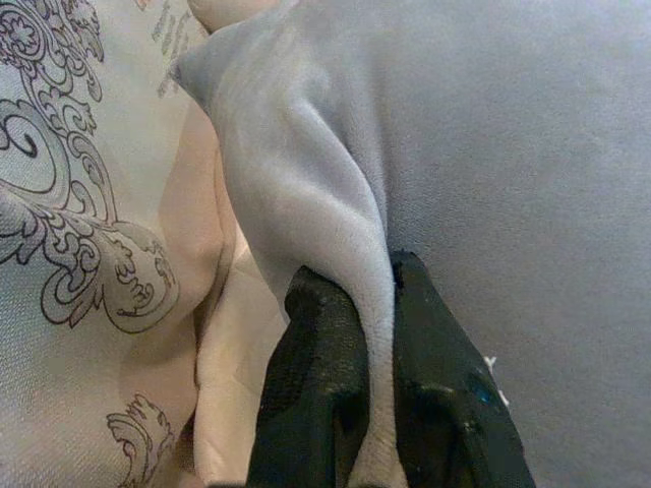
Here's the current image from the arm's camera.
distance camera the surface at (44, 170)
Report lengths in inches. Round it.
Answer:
8 inches
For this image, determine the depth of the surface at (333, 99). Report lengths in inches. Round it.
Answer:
4 inches
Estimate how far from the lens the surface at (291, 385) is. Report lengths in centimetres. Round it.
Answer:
6 centimetres
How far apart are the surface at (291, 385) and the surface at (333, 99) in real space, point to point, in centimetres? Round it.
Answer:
8 centimetres
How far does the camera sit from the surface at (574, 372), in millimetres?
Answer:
83 millimetres
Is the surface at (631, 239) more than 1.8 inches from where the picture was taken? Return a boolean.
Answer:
true
